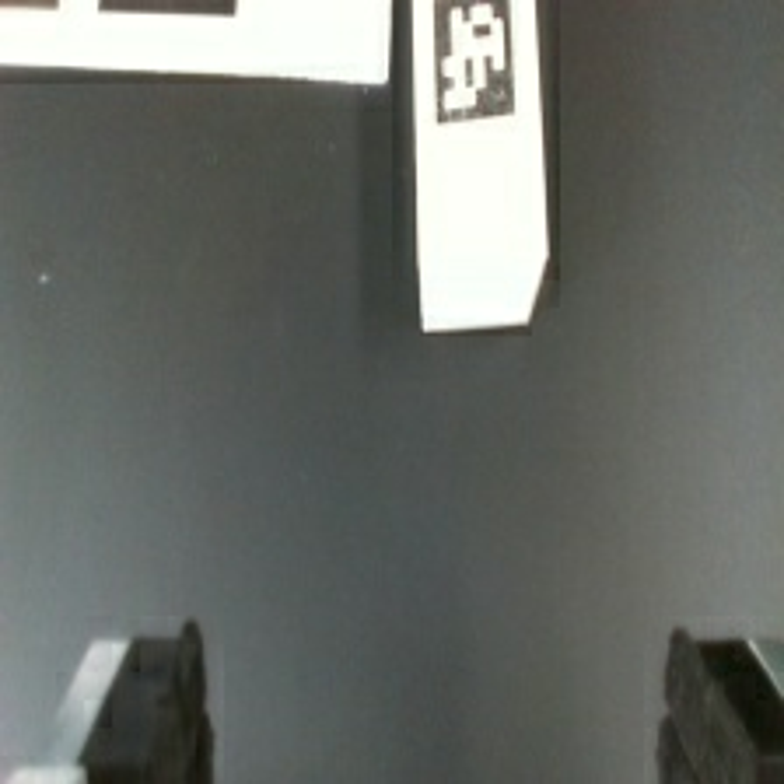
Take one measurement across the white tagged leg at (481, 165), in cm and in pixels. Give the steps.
True size: about 3.1 cm
Opposite edges: (418, 167), (548, 163)
Apparent size = sqrt((548 - 418)^2 + (167 - 163)^2) = 130 px
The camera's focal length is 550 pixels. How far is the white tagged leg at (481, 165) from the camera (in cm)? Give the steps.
Distance = focal length * true size / apparent size = 550 * 3.1 / 130 = 13.1 cm
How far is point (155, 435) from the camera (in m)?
0.162
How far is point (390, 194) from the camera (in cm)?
16.6
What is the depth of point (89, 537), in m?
0.159
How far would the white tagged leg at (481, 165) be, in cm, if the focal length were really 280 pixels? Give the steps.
Distance = focal length * true size / apparent size = 280 * 3.1 / 130 = 6.7 cm
